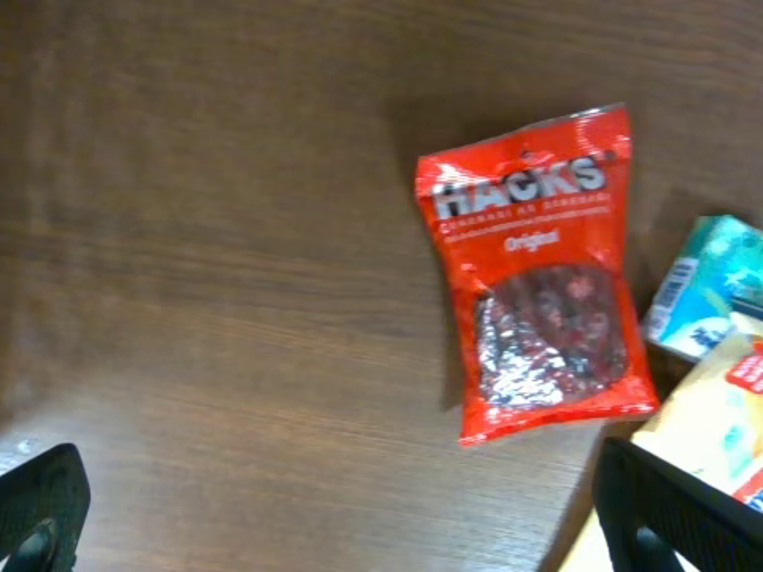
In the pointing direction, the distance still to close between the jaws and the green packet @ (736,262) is 6.9 inches.
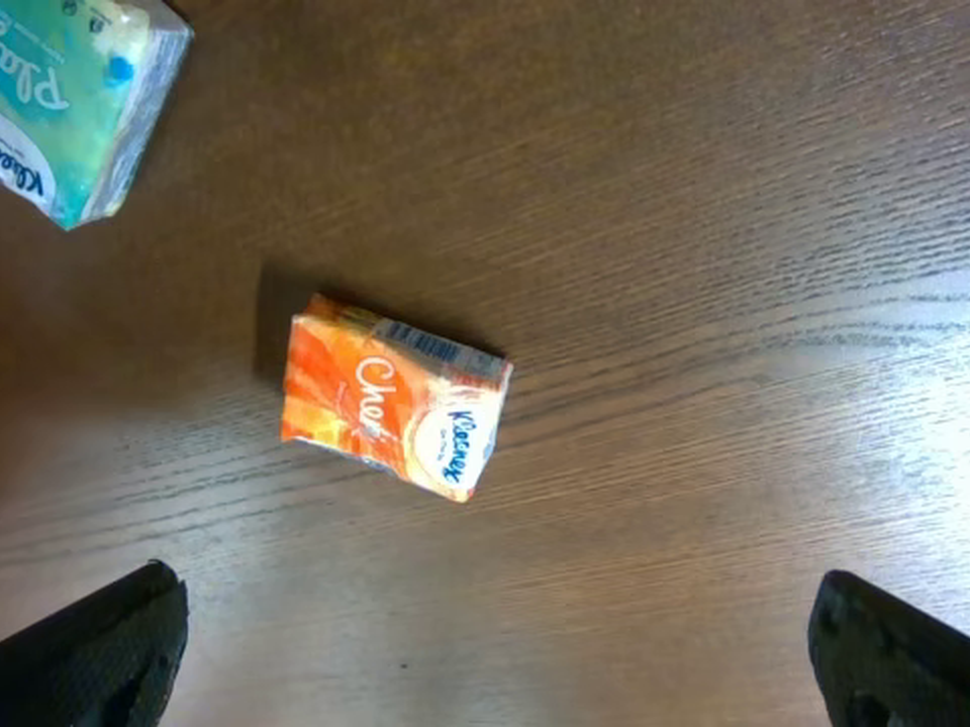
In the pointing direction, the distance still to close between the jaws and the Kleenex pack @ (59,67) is 4.9 inches.
